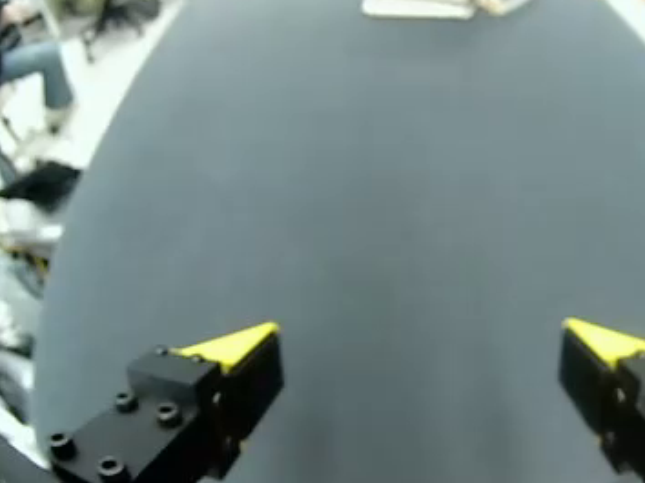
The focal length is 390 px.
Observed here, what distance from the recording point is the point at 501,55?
1.129 ft

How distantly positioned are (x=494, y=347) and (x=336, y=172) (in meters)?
0.173

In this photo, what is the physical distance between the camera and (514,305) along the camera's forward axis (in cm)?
22.6

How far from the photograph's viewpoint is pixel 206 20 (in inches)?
18.13

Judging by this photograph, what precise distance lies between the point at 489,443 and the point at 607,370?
152 mm

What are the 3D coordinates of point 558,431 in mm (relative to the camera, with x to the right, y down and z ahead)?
(132, 122, 184)

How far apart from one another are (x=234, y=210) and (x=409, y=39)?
26.4 cm

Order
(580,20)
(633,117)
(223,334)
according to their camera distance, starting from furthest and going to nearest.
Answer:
(580,20), (633,117), (223,334)

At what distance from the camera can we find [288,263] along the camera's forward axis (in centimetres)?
26.8

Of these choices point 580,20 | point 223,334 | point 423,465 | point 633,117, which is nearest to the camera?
point 423,465

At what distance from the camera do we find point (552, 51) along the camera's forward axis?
34.0 centimetres

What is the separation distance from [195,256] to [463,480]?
0.762ft

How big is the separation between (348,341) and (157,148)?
254mm

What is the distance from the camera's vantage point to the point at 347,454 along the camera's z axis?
0.669 feet

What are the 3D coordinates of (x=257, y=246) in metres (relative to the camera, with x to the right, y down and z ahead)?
(-0.047, 0.005, 0.278)

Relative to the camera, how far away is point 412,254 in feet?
0.842

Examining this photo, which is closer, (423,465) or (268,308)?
(423,465)

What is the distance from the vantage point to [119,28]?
2150 mm

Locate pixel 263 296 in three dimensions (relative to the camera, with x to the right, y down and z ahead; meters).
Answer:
(-0.041, 0.037, 0.260)

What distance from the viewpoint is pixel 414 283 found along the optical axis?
247 mm

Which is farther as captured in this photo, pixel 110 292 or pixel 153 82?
pixel 153 82

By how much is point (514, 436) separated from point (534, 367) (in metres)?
0.046
